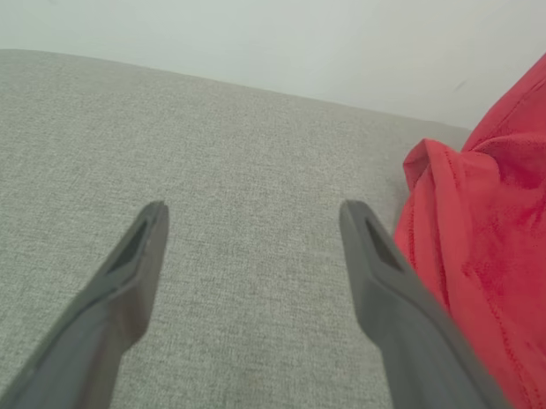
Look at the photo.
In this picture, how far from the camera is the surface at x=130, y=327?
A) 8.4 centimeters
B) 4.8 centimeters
A) 8.4 centimeters
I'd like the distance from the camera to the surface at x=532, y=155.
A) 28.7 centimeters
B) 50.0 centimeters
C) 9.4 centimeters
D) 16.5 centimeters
A) 28.7 centimeters
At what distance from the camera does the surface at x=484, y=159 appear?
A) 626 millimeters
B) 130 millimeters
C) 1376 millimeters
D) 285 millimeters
D) 285 millimeters
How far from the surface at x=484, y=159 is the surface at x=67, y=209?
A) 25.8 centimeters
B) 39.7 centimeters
A) 25.8 centimeters
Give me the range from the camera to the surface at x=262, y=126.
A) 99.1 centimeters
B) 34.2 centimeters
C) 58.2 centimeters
B) 34.2 centimeters
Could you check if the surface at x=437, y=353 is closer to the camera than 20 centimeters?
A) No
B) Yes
B) Yes
